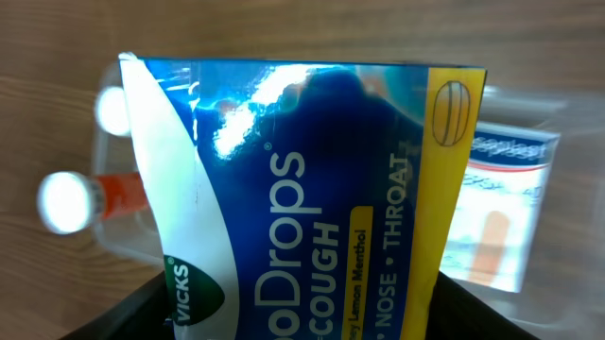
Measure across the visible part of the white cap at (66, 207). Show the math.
True span ~ 3.6 cm
Edges: (66, 172), (66, 233)
Span in the image = 233 - 172 = 61 px
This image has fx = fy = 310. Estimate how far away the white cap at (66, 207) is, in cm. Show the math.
Depth = focal length * true span / span in the image = 310 * 3.6 / 61 = 18.3 cm
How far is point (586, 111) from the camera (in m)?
0.221
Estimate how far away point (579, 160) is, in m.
0.223
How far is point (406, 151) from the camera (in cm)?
6.2
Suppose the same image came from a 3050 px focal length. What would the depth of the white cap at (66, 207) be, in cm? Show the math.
Depth = focal length * true span / span in the image = 3050 * 3.6 / 61 = 180.0 cm
